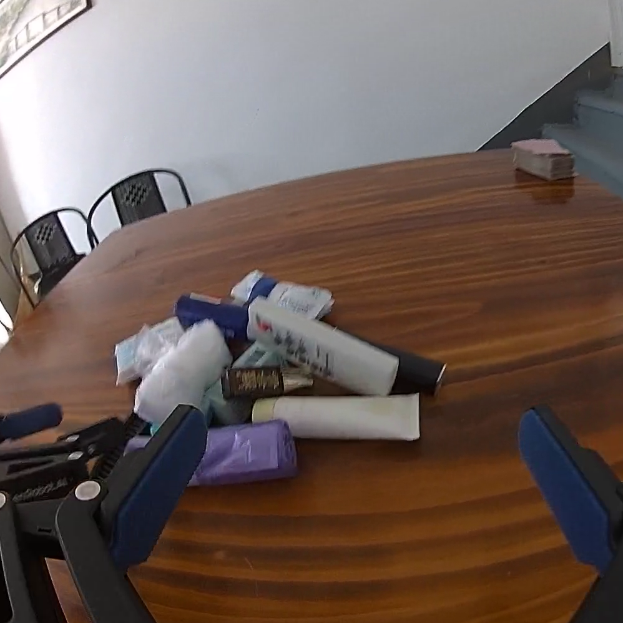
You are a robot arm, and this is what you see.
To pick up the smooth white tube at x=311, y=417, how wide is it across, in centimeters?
2.5 centimetres.
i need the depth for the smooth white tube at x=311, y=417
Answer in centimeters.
21.2 centimetres.
